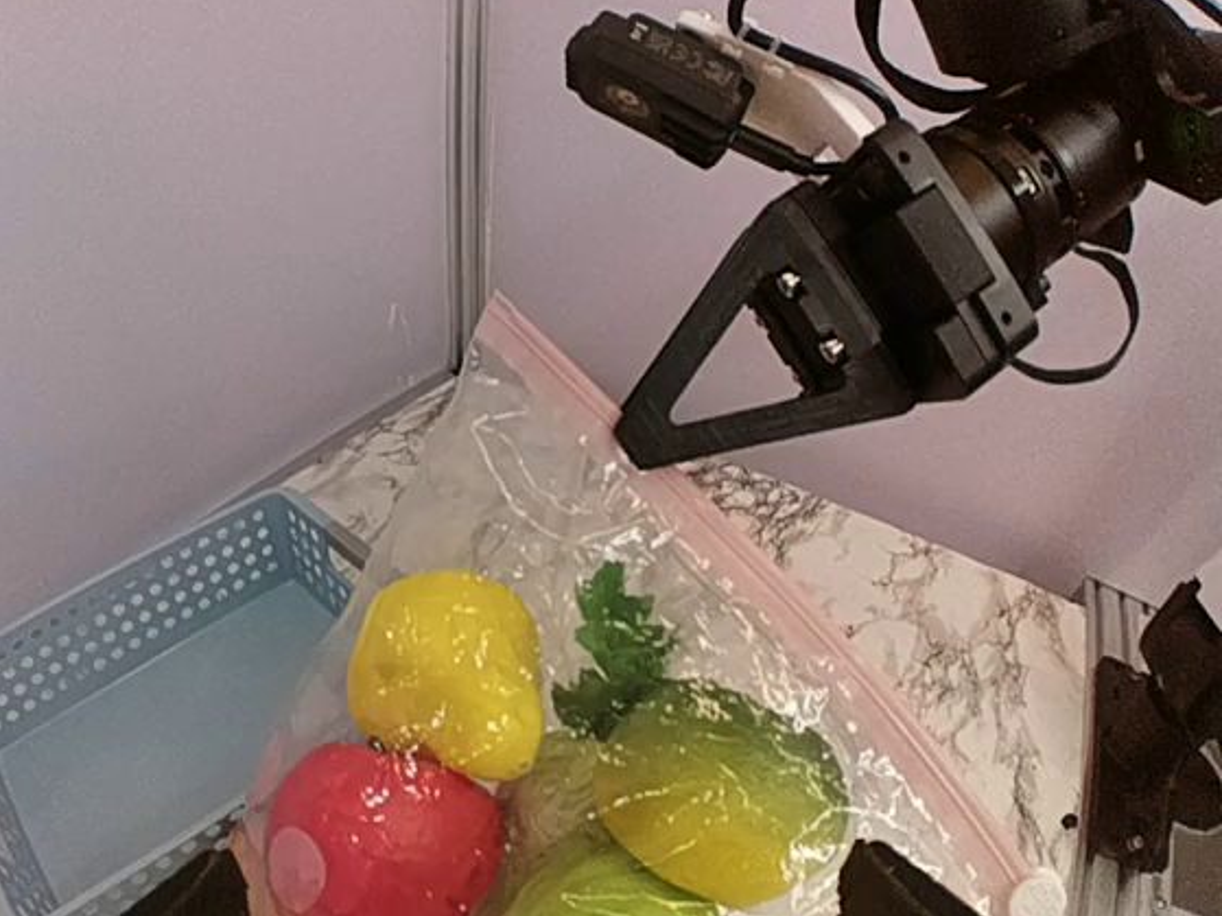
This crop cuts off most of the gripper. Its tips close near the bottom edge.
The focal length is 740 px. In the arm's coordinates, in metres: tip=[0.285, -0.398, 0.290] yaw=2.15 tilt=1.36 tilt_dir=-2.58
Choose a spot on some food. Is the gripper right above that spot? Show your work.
Food: pixel (447, 670)
Going straight down, the gripper lands: below the picture
Gap right in the picture ≈ -0.024 m
Gap up in the picture ≈ 0.098 m
Picture right, in the arm's axes = (cos(yaw), sin(yaw)) = (cos(2.15), sin(2.15)) = (-0.547, 0.837)
Picture up, in the arm's axes = (-sin(yaw), cos(yaw)) = (-0.837, -0.547)
Move = gap right * picture right + gap up * picture up = -0.024 * (-0.547, 0.837) + 0.098 * (-0.837, -0.547) = (-0.069, -0.074) m
Target = tip + move = (0.285, -0.398) + (-0.069, -0.074) = (0.216, -0.472) m
Length of the move = sqrt((-0.069)^2 + (-0.074)^2) = 0.101 m
Lined up (within 0.02 m)? 0.101 >= 0.02, so no
